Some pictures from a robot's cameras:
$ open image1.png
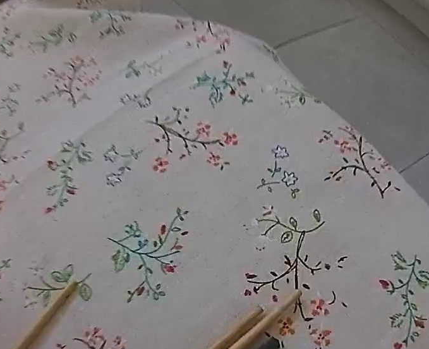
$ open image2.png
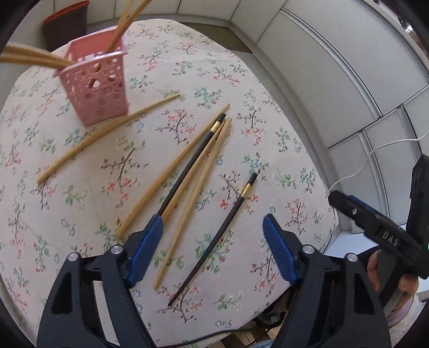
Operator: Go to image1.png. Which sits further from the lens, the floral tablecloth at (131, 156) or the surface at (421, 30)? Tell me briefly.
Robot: The surface at (421, 30).
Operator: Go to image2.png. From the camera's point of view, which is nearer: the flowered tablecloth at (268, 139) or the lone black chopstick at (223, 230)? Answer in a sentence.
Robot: I'd say the lone black chopstick.
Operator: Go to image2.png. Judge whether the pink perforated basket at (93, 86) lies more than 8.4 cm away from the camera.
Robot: yes
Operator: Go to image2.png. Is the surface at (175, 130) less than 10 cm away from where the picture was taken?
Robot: no
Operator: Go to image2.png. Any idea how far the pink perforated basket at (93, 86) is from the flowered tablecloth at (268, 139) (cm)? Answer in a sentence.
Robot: They're about 25.6 cm apart.
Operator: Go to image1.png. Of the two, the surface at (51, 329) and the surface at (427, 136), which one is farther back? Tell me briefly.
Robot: The surface at (427, 136), I'd say.
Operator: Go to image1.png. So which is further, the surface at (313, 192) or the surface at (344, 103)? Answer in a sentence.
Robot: The surface at (344, 103) is more distant.
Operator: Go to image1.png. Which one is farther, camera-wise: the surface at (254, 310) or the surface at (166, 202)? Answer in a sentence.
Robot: It's the surface at (166, 202).
